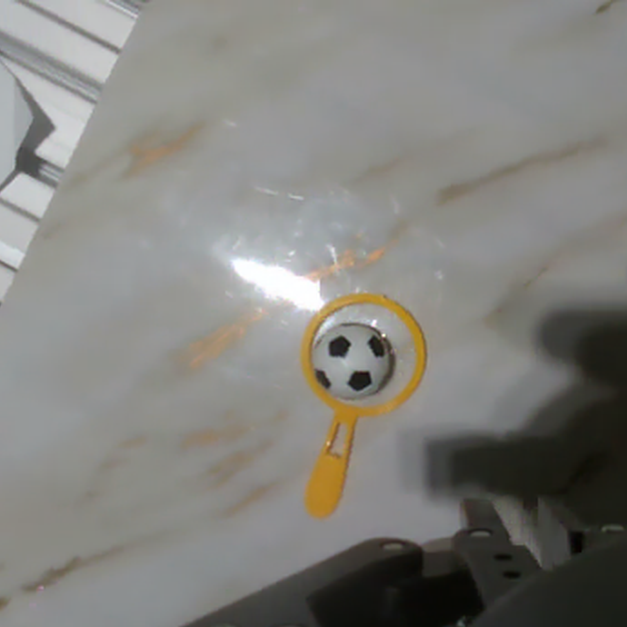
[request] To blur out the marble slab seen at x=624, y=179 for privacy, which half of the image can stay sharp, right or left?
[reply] left
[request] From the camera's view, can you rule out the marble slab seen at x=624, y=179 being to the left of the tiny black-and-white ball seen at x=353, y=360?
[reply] yes
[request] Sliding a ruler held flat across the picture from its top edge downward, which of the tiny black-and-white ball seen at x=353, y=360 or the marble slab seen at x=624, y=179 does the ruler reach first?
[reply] the marble slab
